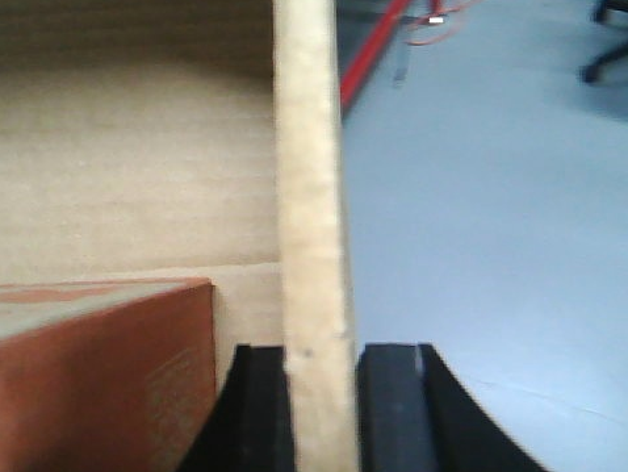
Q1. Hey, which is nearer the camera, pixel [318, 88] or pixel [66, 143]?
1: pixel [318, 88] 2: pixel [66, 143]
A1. 1: pixel [318, 88]

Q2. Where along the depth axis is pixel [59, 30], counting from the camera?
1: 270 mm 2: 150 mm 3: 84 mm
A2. 1: 270 mm

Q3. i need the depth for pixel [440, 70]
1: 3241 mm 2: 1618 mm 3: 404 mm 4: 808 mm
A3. 2: 1618 mm

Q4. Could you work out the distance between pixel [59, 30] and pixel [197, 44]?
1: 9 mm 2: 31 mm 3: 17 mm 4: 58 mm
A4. 4: 58 mm

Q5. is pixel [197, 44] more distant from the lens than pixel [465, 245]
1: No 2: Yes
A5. 1: No

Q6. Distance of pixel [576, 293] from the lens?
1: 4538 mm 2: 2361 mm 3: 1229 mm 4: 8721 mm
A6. 3: 1229 mm

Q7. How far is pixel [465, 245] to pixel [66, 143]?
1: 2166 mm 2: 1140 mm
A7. 2: 1140 mm

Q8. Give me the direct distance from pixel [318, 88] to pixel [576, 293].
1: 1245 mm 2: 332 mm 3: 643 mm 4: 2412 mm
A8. 1: 1245 mm

